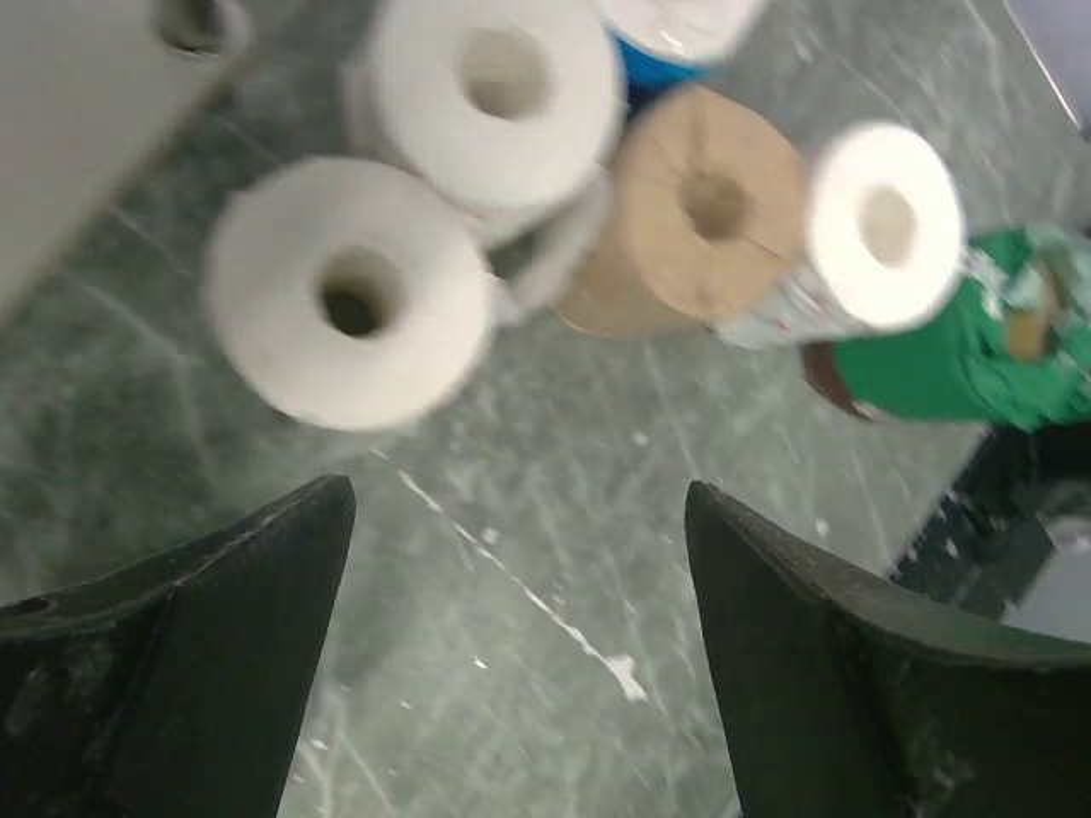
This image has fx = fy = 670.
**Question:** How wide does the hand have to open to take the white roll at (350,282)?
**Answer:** Maybe 10.7 cm.

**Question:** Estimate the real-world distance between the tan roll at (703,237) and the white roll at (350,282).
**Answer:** ~16.4 cm

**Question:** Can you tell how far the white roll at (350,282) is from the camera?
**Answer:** Around 28.5 cm.

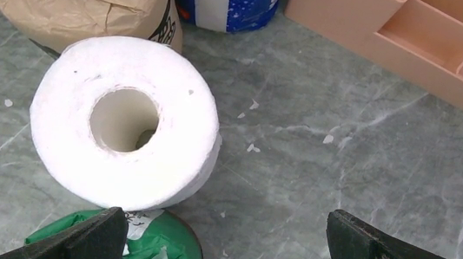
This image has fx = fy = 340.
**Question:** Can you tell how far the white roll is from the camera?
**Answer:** Around 20.3 cm.

